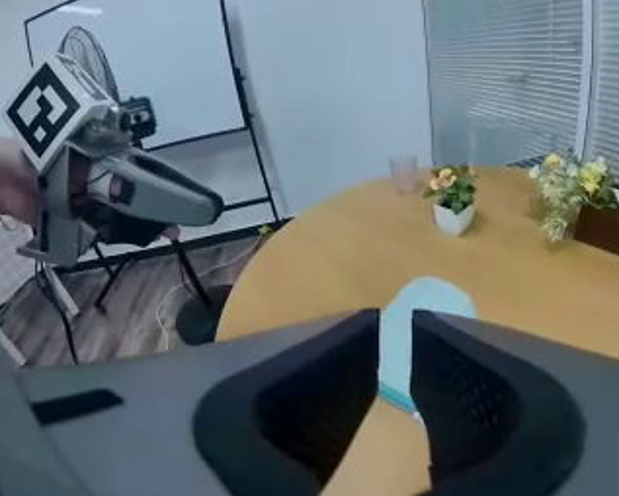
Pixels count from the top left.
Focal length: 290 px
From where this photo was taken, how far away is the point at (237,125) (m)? ~1.689 m
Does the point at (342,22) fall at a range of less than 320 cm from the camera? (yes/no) Yes
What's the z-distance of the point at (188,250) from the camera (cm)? ~251.7 cm
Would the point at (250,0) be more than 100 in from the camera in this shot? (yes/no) No
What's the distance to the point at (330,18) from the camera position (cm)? ~152.6 cm
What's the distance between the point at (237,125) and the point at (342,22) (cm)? ~94.3 cm
